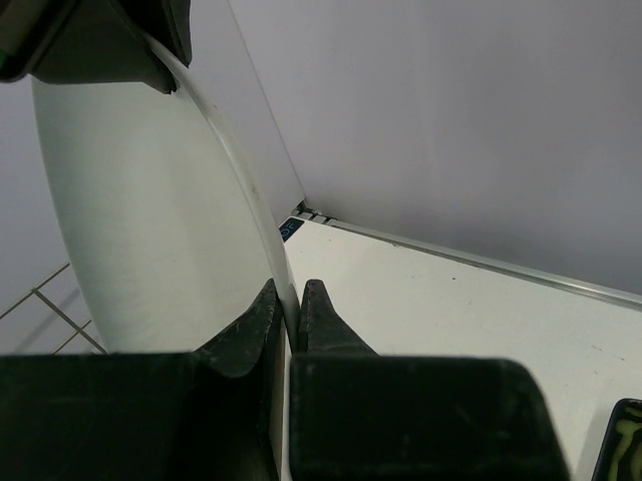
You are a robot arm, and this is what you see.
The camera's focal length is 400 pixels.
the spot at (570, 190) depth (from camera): 37.3 cm
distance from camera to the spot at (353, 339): 8.9 cm
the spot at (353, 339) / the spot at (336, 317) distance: 1.5 cm
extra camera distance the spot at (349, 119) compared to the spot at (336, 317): 38.1 cm
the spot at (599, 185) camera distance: 35.3 cm
